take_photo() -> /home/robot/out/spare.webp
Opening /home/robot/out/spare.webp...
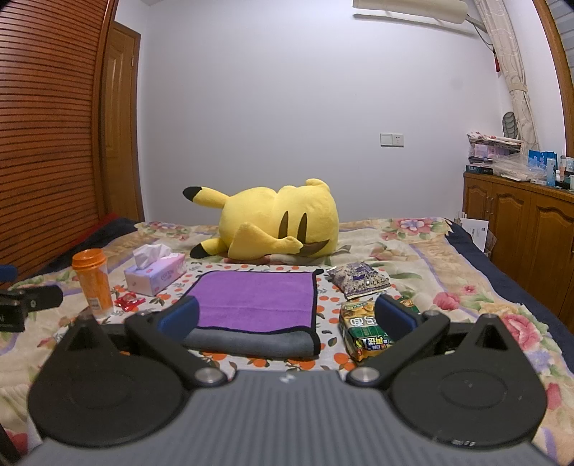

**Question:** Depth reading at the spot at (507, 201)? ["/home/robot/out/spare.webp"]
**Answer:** 113.5 cm

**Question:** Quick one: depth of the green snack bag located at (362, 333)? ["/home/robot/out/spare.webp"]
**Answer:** 36.8 cm

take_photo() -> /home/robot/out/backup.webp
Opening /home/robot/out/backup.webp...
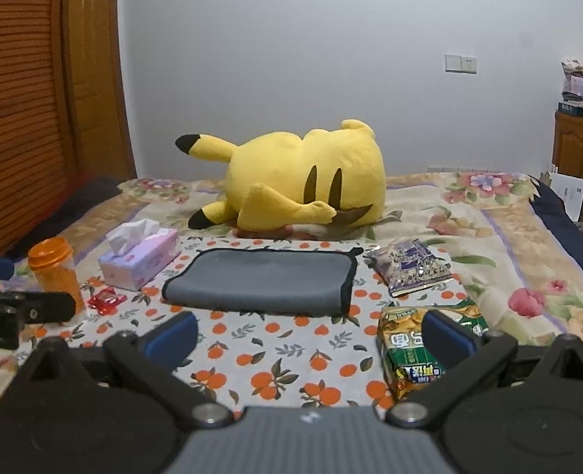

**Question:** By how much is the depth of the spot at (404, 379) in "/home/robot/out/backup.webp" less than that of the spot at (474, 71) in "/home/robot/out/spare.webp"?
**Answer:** 107.6 cm

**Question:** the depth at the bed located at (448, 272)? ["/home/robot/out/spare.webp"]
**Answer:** 66.3 cm

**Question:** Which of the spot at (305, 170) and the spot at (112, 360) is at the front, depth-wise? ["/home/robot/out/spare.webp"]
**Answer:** the spot at (112, 360)

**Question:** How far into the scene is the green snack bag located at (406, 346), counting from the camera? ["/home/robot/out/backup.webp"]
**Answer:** 35.5 cm

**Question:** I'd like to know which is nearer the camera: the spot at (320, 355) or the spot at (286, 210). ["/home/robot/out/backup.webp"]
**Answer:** the spot at (320, 355)

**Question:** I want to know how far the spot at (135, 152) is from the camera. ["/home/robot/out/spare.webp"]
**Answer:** 187.3 cm

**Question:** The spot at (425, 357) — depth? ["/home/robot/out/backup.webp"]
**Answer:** 33.7 cm

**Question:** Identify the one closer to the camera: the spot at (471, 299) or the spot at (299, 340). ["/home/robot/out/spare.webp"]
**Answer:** the spot at (299, 340)

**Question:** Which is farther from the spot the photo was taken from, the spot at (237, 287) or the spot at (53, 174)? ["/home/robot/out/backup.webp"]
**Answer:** the spot at (53, 174)

